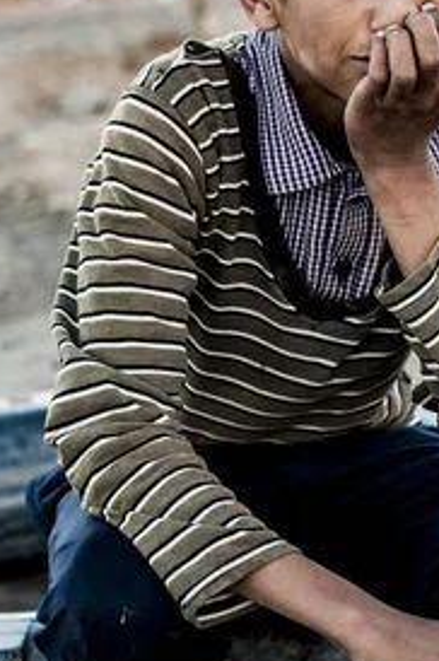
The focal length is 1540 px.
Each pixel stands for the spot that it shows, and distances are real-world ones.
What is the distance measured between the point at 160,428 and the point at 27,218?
17.8ft

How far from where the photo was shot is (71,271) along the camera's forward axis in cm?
209

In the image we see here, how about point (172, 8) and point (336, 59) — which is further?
point (172, 8)

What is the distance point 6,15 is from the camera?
15028mm

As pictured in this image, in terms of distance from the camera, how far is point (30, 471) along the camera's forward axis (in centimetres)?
318

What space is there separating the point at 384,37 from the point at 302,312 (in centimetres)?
40

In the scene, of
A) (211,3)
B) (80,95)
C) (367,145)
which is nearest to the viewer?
(367,145)

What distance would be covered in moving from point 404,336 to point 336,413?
15cm

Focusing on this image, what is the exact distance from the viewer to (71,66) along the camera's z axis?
11241 millimetres

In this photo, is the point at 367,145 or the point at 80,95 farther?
the point at 80,95

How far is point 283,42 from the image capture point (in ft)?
6.76

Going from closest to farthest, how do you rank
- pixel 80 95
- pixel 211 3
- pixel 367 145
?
pixel 367 145, pixel 80 95, pixel 211 3

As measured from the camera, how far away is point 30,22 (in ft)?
46.4

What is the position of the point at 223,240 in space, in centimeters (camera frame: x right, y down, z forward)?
(0, -12, 201)

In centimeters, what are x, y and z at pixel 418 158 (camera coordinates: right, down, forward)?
(24, -21, 187)

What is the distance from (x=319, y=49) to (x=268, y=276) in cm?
30

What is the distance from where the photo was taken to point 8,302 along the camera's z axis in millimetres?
5808

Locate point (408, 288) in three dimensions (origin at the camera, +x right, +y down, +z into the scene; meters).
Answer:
(0.23, -0.05, 1.86)

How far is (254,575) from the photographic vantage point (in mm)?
1806

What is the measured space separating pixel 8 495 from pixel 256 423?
1162 mm

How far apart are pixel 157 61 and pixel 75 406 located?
18.7 inches

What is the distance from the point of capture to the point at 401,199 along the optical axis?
1.88 m

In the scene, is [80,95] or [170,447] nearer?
[170,447]
